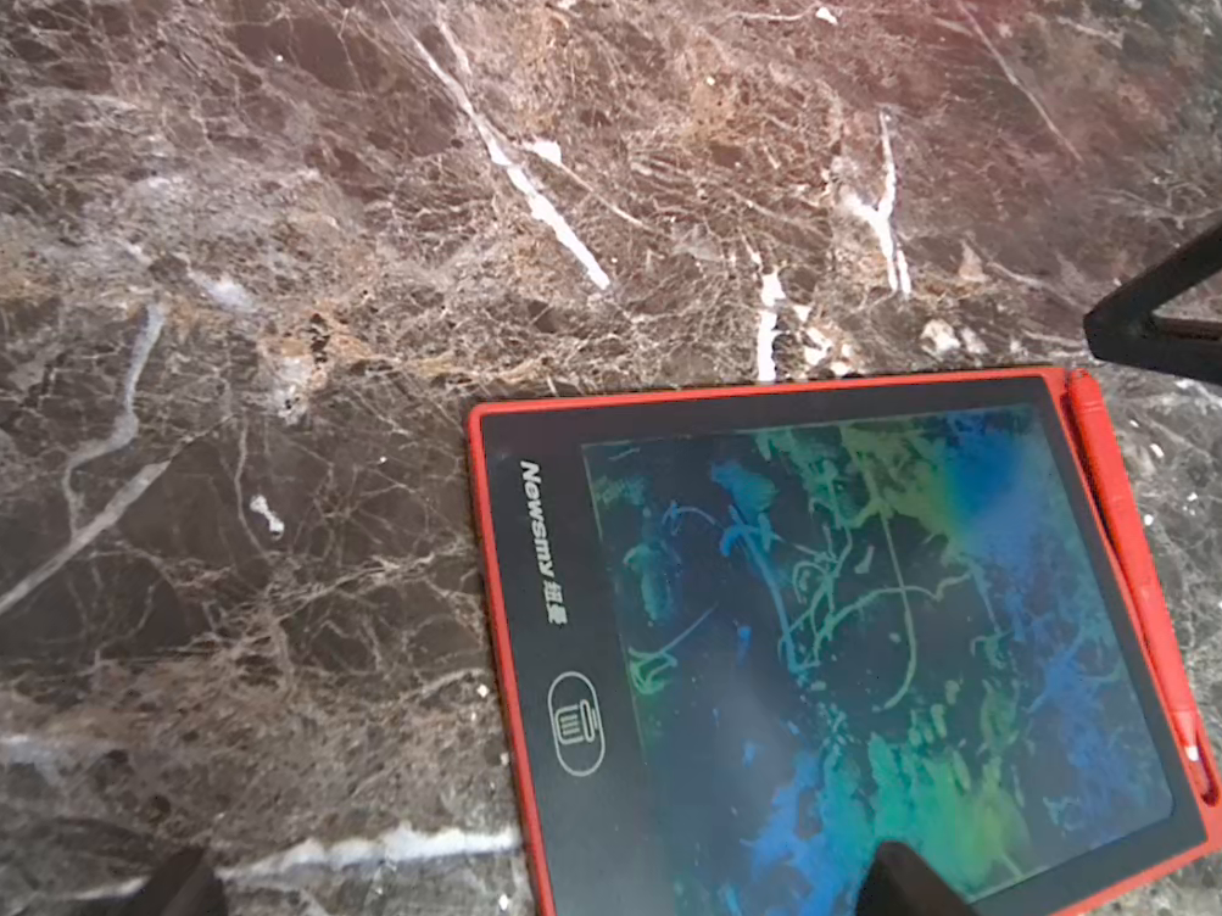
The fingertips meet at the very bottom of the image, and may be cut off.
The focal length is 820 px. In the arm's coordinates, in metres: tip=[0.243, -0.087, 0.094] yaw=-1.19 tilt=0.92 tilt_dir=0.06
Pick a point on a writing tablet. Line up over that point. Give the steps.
Writing tablet: pixel (841, 676)
Where the gripper would land: (385, 845)
Offset right in the image ≈ 0.114 m
Offset up in the image ≈ 0.033 m
Image right, in the arm's axes = (cos(yaw), sin(yaw)) = (cos(-1.19), sin(-1.19)) = (0.372, -0.928)
Image up, in the arm's axes = (-sin(yaw), cos(yaw)) = (0.928, 0.372)
Move = offset right * image right + offset up * image up = 0.114 * (0.372, -0.928) + 0.033 * (0.928, 0.372) = (0.073, -0.094) m
Target = tip + move = (0.243, -0.087) + (0.073, -0.094) = (0.316, -0.181) m
Distance to move = sqrt(0.073^2 + (-0.094)^2) = 0.119 m
Lined up to begin with (within 0.02 m)? 0.119 >= 0.02, so no
